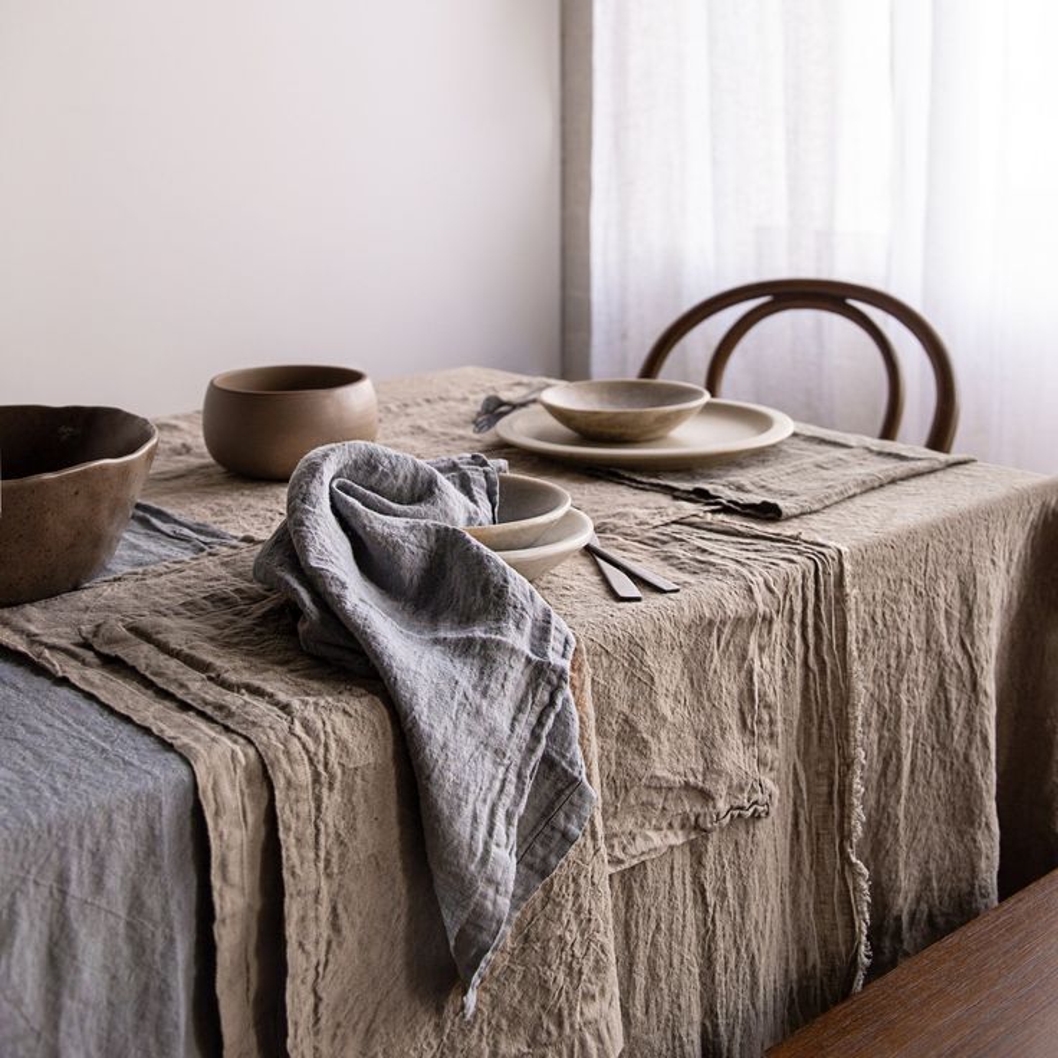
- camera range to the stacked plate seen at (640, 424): 74in
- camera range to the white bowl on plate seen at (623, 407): 79in
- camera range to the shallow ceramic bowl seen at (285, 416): 71in
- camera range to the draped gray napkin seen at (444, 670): 56in
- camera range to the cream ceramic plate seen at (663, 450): 73in
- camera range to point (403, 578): 59in
